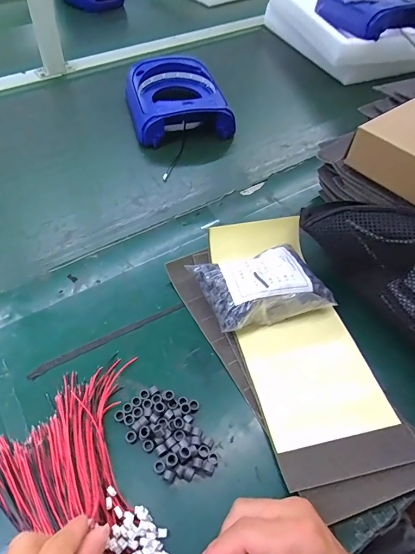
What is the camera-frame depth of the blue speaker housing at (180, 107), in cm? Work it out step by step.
Opposite edges: (129, 111), (232, 111)
True span across the view ~ 19.5 cm
Span in the image = 232 - 129 = 103 px
Focal length ~ 370 px
Depth = focal length * true span / span in the image = 370 * 19.5 / 103 = 70.0 cm
